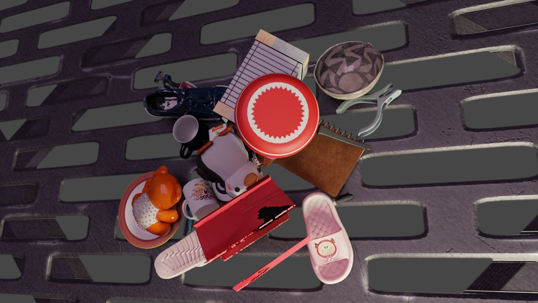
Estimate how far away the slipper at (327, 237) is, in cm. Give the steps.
Edge pixels: (316, 192), (338, 282)
Real size across the line of sight: about 22.7 cm
Apparent size = sqrt((338 - 316)^2 + (282 - 192)^2) = 93 px
Focal length: about 390 px
Depth = focal length * real size / apparent size = 390 * 22.7 / 93 = 95.2 cm
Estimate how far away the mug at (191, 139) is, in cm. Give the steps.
Edge pixels: (187, 114), (187, 158)
Real size across the line of sight: about 12.8 cm
Apparent size = 158 - 114 = 44 px
Depth = focal length * real size / apparent size = 390 * 12.8 / 44 = 113.5 cm
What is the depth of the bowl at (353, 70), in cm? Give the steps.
Edge pixels: (313, 69), (383, 69)
Real size across the line of sight: about 18.4 cm
Apparent size = 383 - 313 = 70 px
Depth = focal length * real size / apparent size = 390 * 18.4 / 70 = 102.5 cm
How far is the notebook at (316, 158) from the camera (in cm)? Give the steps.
Edge pixels: (277, 158), (338, 194)
Real size across the line of sight: about 19.1 cm
Apparent size = sqrt((338 - 277)^2 + (194 - 158)^2) = 71 px
Depth = focal length * real size / apparent size = 390 * 19.1 / 71 = 104.9 cm
